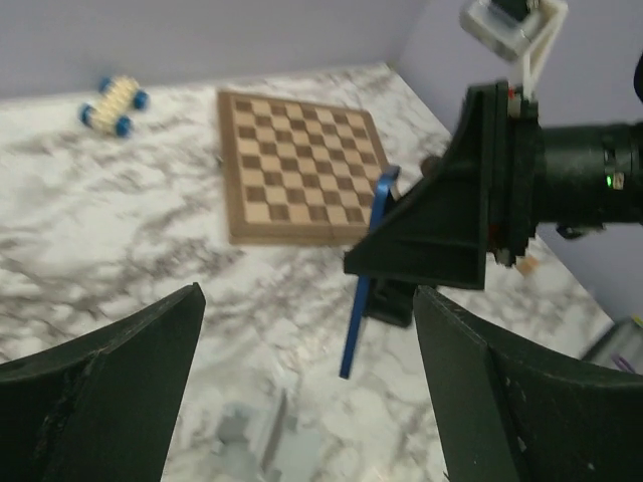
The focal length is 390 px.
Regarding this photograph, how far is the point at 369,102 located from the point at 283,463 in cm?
67.9

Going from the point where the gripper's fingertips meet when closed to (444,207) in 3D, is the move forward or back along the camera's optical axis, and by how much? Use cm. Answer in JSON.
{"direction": "forward", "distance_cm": 5.7}

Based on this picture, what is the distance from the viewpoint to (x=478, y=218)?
0.200 metres

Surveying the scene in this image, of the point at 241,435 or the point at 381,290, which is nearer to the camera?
the point at 241,435

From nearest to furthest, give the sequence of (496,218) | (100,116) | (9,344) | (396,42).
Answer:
(496,218), (9,344), (100,116), (396,42)

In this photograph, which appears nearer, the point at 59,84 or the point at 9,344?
the point at 9,344

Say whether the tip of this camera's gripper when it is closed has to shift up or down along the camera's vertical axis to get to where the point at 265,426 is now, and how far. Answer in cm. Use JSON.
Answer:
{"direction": "down", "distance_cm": 13.2}

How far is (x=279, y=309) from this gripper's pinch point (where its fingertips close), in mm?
364

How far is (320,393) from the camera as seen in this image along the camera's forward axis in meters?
0.465

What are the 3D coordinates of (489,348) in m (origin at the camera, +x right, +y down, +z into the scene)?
(0.036, 0.022, 0.085)

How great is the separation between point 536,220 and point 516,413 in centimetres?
17.4

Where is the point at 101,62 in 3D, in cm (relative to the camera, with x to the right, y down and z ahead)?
(-32.3, -26.6, 56.5)

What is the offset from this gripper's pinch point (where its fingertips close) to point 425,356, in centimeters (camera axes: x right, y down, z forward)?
(4.0, 1.9, -1.8)

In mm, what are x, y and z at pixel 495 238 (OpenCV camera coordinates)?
(96, -4, 219)

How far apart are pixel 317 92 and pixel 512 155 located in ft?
2.115

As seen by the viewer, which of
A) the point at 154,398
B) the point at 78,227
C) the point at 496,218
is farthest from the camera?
the point at 78,227

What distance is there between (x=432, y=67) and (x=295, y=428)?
79.9 centimetres

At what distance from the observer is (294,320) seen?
0.503m

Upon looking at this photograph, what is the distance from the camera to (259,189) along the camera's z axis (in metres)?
0.565

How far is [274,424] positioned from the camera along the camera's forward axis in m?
0.318

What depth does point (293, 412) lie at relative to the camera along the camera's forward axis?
444mm

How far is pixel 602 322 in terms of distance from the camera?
69.9 cm

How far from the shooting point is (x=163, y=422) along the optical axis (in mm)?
112

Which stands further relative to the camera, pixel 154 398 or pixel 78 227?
pixel 78 227

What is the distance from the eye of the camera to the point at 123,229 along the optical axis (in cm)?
49.1

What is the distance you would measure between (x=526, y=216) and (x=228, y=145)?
48.2cm

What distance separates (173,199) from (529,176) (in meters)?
0.462
